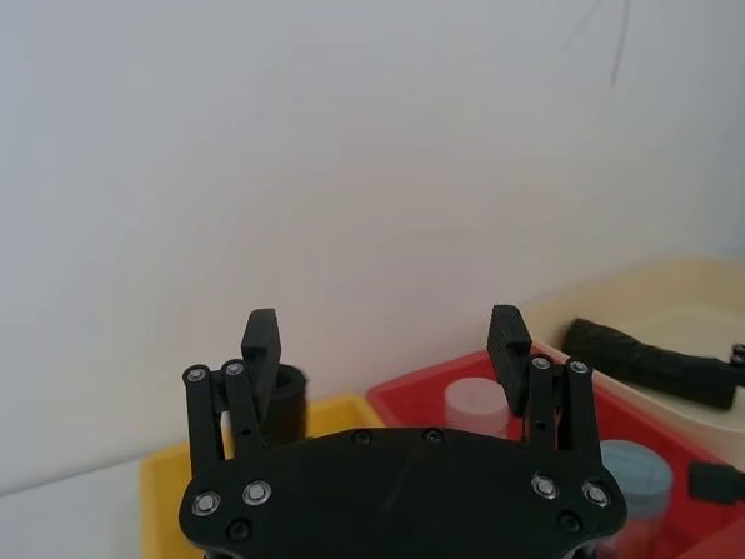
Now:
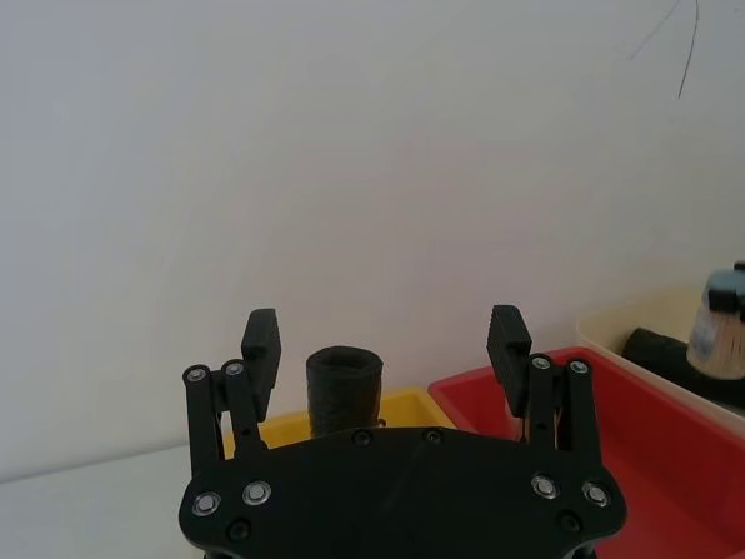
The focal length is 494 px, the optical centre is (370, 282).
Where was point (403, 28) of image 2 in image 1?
[325, 8]
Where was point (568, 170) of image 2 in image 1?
[504, 161]
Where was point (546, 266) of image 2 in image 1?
[485, 260]
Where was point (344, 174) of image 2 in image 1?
[266, 168]
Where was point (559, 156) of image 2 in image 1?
[495, 147]
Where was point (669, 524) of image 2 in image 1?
hidden
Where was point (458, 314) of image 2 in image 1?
[395, 313]
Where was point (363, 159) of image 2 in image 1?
[286, 151]
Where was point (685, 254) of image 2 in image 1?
[620, 244]
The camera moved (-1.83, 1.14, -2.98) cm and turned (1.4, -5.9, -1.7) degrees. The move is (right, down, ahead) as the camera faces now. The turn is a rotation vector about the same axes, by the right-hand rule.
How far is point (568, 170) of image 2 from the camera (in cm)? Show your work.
In image 1: (504, 161)
Lens distortion: small
With the camera's turn undone = (504, 161) rotated by (-1.4, 5.9, 1.7) degrees = (563, 175)
Disparity in x = 563 - 568 = -5 px, too small to triangulate
Estimated depth ~ 54.3 cm
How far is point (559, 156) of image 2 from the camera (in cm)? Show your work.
In image 1: (495, 147)
Lens distortion: small
With the camera's turn undone = (495, 147) rotated by (-1.4, 5.9, 1.7) degrees = (554, 160)
Disparity in x = 554 - 559 = -5 px, too small to triangulate
Estimated depth ~ 53.4 cm
